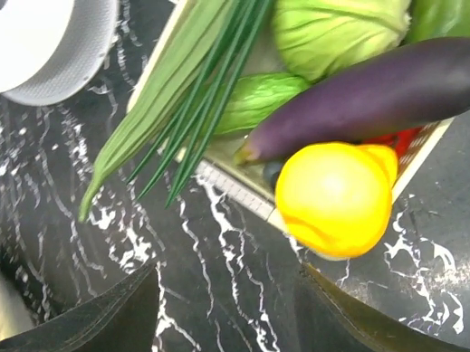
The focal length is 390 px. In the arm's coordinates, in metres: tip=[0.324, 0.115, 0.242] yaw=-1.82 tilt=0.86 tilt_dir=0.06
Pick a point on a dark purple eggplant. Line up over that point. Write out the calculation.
Dark purple eggplant: pixel (414, 86)
Where the gripper would land: (307, 225)
Gap right in the picture ≈ 0.076 m
Gap up in the picture ≈ 0.091 m
Picture right, in the arm's axes = (cos(yaw), sin(yaw)) = (cos(-1.82), sin(-1.82)) = (-0.247, -0.969)
Picture up, in the arm's axes = (-sin(yaw), cos(yaw)) = (0.969, -0.247)
Move = gap right × picture right + gap up × picture up = 0.076 × (-0.247, -0.969) + 0.091 × (0.969, -0.247) = (0.069, -0.096) m
New position = tip + move = (0.324, 0.115) + (0.069, -0.096) = (0.393, 0.019) m
Distance to move = √(0.069² + (-0.096)²) = 0.118 m
Lined up before moving (within 0.02 m)? 0.118 ≥ 0.02, so no
